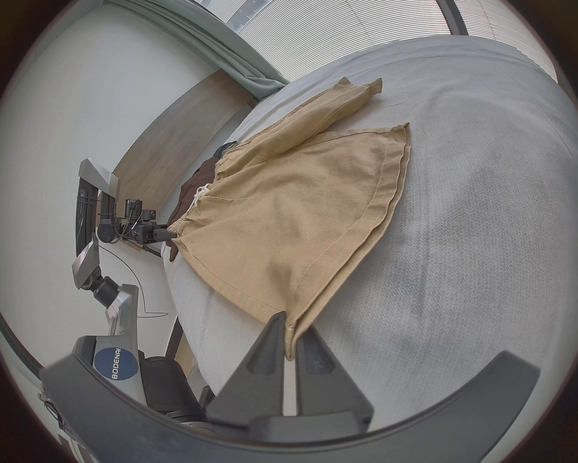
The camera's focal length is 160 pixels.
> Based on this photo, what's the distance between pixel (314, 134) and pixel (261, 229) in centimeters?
17.9
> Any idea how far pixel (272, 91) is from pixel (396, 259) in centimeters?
144.2
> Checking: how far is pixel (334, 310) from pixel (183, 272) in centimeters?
38.9
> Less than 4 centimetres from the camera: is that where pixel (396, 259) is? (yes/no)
no
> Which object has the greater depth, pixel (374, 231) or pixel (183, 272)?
pixel (183, 272)
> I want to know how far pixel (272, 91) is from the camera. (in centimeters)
97.7
